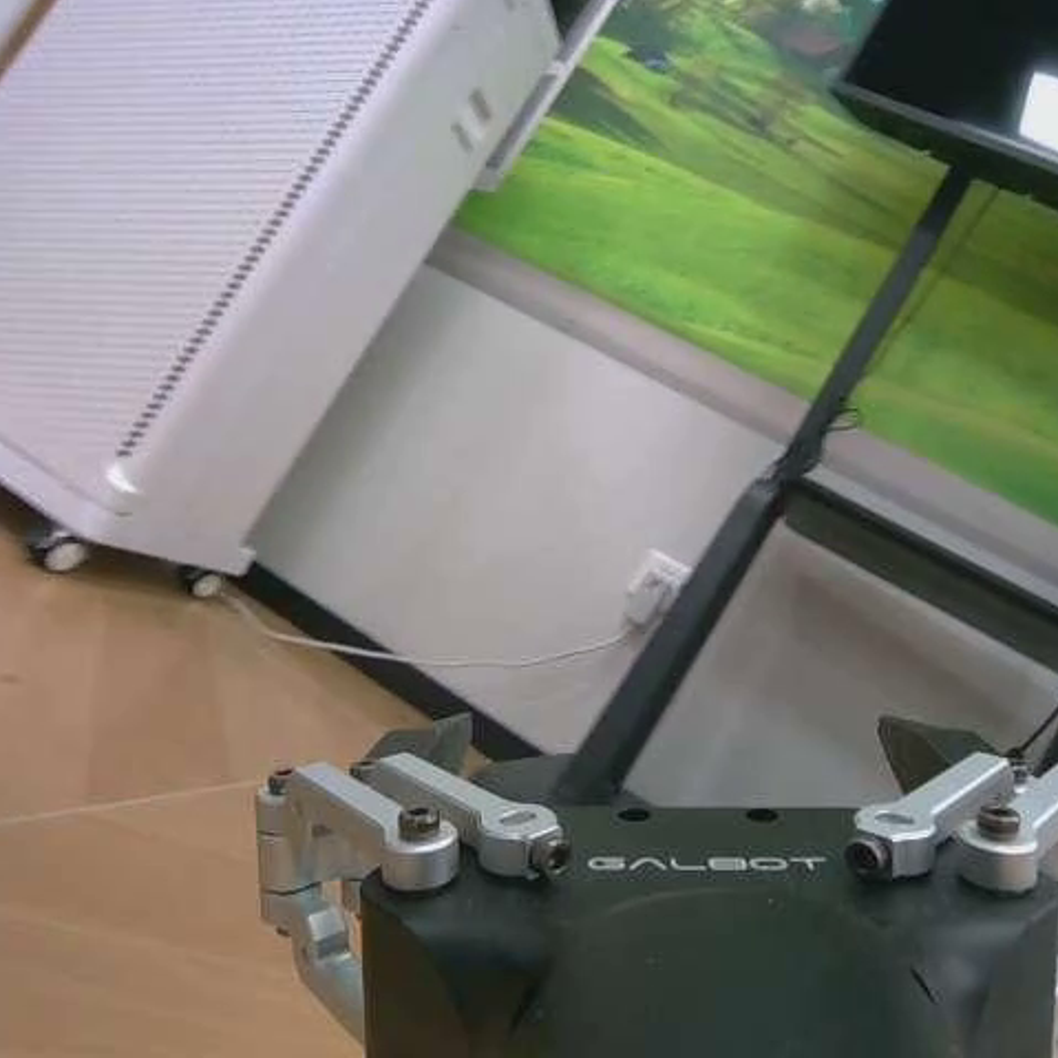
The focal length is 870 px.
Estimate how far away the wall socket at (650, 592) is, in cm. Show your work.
Real size ≈ 12.5 cm
Edge pixels: (632, 623), (671, 559)
Apparent size = √((671 − 632)² + (623 − 559)²) = 75 px
Depth = focal length × real size / apparent size = 870 × 12.5 / 75 = 145.0 cm
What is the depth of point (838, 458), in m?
1.406
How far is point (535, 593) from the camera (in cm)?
144.7
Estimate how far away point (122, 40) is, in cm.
118.1
